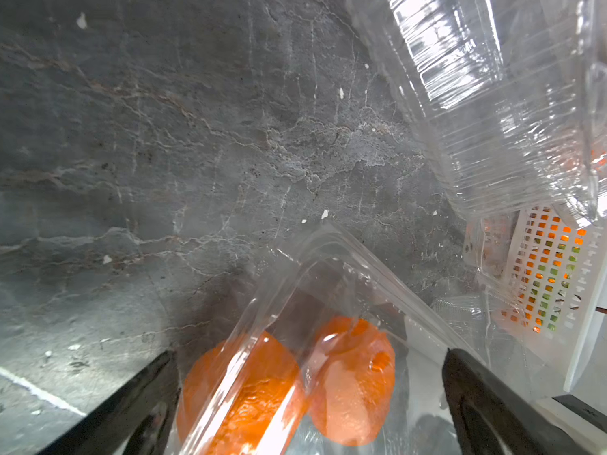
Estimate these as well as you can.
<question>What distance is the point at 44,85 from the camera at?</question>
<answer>Approximately 9.0 cm.</answer>
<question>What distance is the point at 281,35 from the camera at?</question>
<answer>Approximately 13.0 cm.</answer>
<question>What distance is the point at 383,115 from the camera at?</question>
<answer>Approximately 18.3 cm.</answer>
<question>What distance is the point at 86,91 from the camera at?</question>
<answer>Approximately 9.6 cm.</answer>
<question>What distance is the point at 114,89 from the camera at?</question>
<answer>Approximately 10.0 cm.</answer>
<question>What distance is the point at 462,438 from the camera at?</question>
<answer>Approximately 8.7 cm.</answer>
